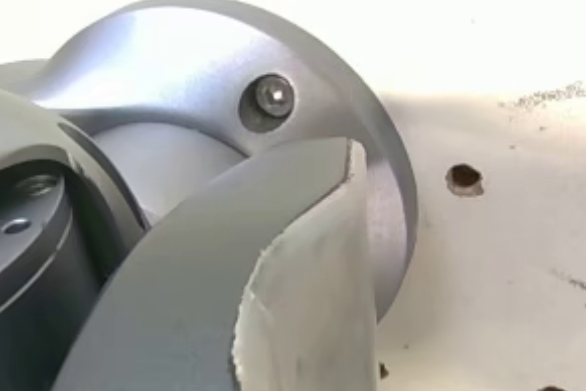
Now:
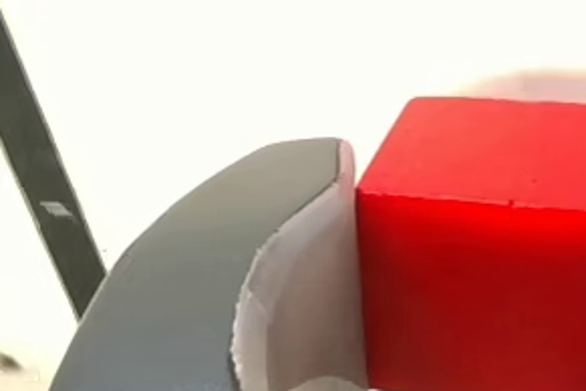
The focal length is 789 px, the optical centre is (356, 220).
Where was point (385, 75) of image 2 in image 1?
out of view
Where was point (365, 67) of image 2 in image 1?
out of view
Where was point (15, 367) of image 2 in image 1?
out of view
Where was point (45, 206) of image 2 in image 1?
out of view
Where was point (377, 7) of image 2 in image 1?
out of view
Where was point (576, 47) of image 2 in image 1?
out of view
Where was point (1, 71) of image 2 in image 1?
out of view
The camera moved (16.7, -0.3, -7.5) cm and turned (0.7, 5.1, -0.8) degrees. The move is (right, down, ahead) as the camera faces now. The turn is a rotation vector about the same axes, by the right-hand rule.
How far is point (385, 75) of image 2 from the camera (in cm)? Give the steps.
In image 1: out of view, so can't triangulate
Depth ≈ 20.5 cm
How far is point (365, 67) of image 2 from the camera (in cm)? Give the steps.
In image 1: out of view, so can't triangulate
Depth ≈ 20.4 cm
